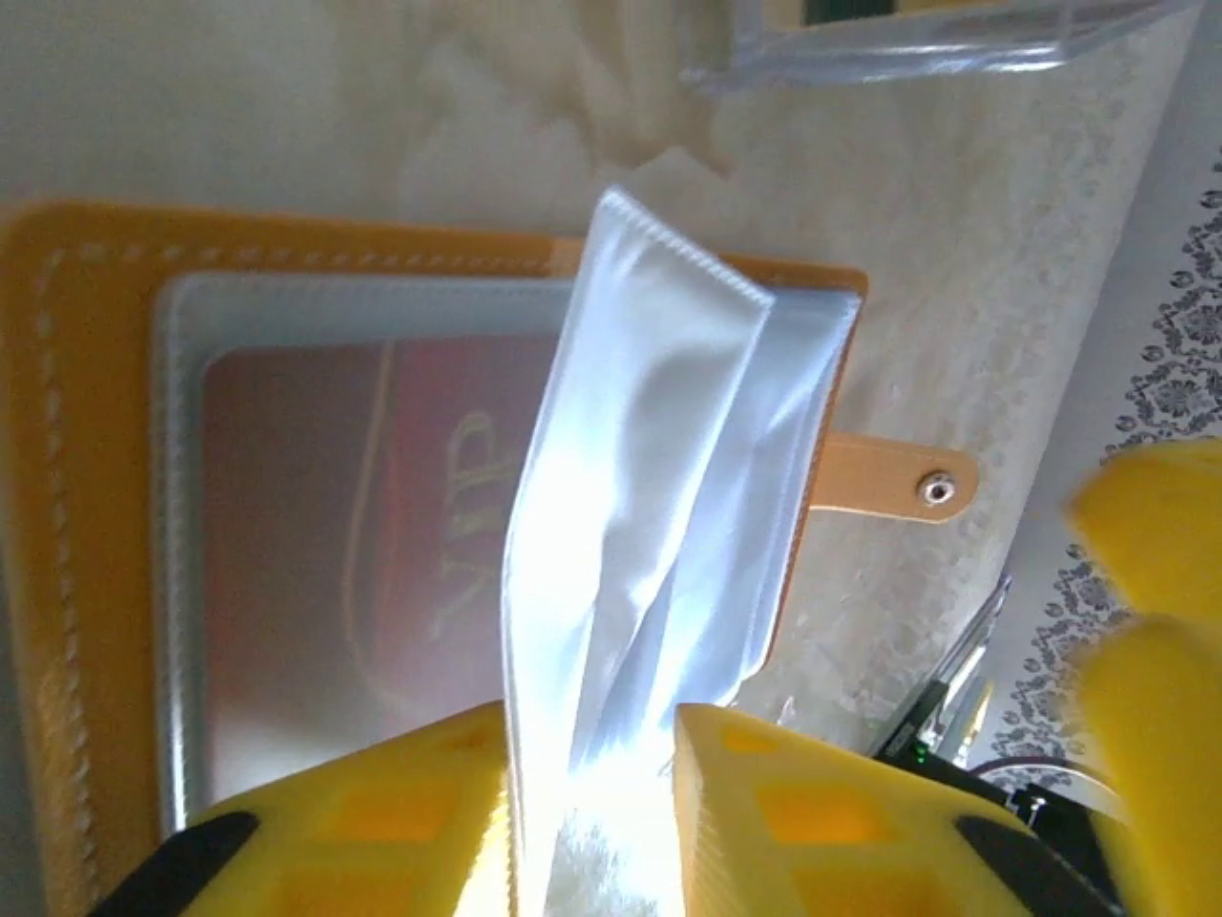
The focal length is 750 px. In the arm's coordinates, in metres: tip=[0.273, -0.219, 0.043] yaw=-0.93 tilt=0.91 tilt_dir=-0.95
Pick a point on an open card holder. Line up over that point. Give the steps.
Open card holder: pixel (86, 537)
Spot straight below the gripper: (486, 667)
Gap right in the picture: about -0.039 m
Gap up in the picture: about 0.040 m
Picture right, in the arm's axes = (cos(yaw), sin(yaw)) = (cos(-0.93), sin(-0.93)) = (0.598, -0.802)
Picture up, in the arm's axes = (-sin(yaw), cos(yaw)) = (0.802, 0.598)
Move = gap right * picture right + gap up * picture up = -0.039 * (0.598, -0.802) + 0.040 * (0.802, 0.598) = (0.009, 0.055) m
Target = tip + move = (0.273, -0.219) + (0.009, 0.055) = (0.282, -0.164) m
Length of the move = sqrt(0.009^2 + 0.055^2) = 0.056 m
Lined up before the move (within 0.02 m)? 0.056 >= 0.02, so no
